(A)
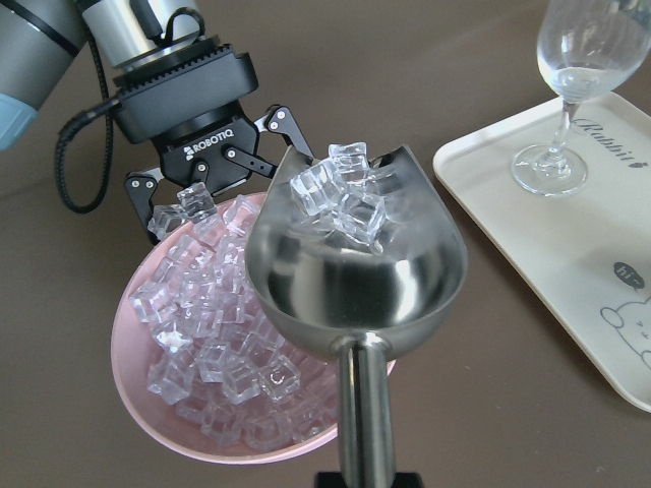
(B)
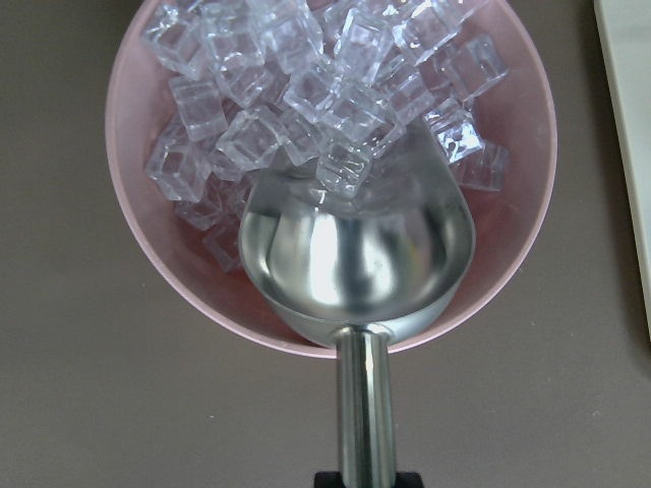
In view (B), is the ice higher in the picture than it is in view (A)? Yes
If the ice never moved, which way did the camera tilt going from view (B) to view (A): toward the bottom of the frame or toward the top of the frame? Toward the top of the frame
